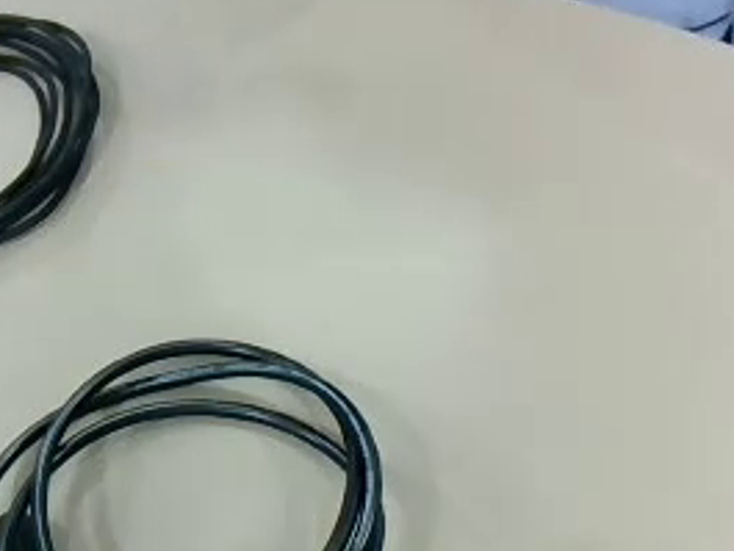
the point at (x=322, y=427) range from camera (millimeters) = 390
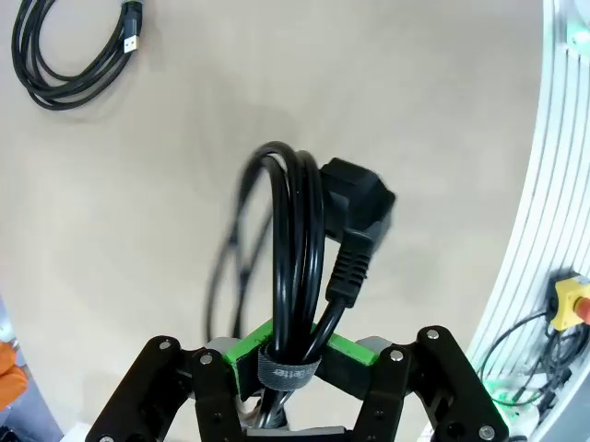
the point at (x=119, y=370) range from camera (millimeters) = 349
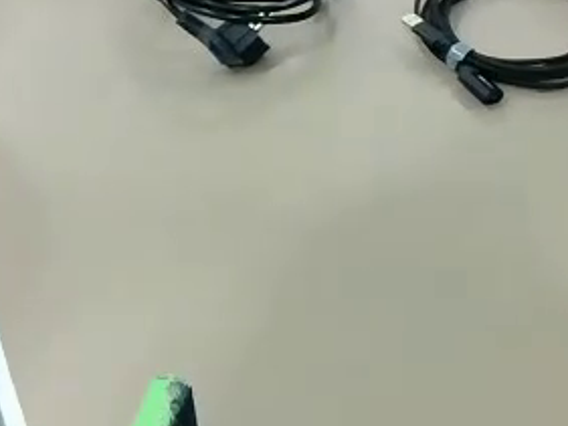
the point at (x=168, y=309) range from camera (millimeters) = 419
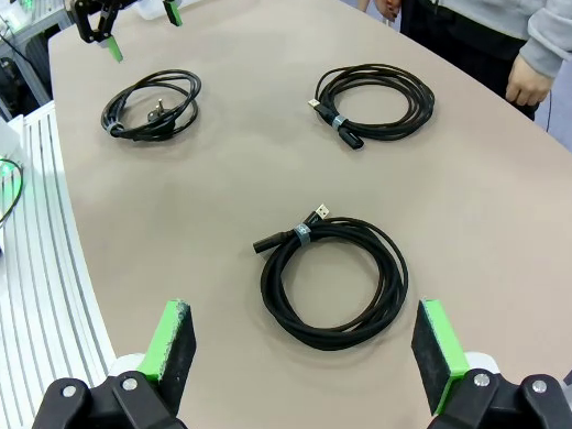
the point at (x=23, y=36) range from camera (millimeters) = 1486
